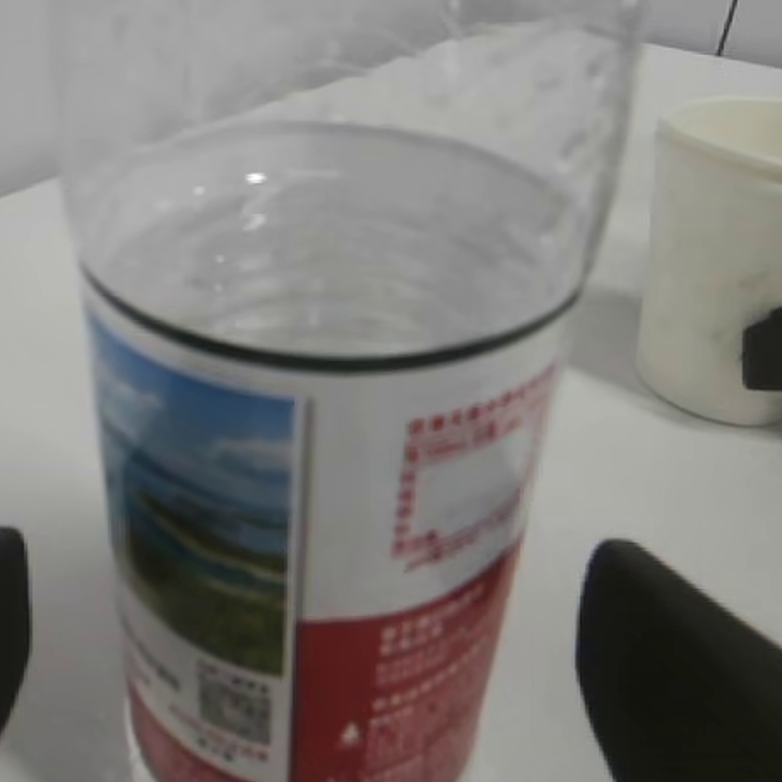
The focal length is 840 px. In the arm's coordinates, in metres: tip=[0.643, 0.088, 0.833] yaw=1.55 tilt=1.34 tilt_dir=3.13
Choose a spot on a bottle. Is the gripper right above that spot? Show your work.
Bottle: pixel (332, 430)
Going straight down, the gripper lands: below the picture
Offset right in the picture ≈ 0.001 m
Offset up in the picture ≈ -0.017 m (measured parallel to the ground, though from here the point appears above the landing spot)
Picture right, in the arm's axes = (cos(yaw), sin(yaw)) = (cos(1.55), sin(1.55)) = (0.021, 1.000)
Picture up, in the arm's axes = (-sin(yaw), cos(yaw)) = (-1.000, 0.021)
Move = offset right · picture right + offset up · picture up = 0.001 · (0.021, 1.000) + (-0.017) · (-1.000, 0.021) = (0.017, 0.001) m
New position = tip + move = (0.643, 0.088) + (0.017, 0.001) = (0.660, 0.089) m
Length of the move = √(0.017² + 0.001²) = 0.017 m
Lined up (within 0.02 m)? 0.017 < 0.02, so yes
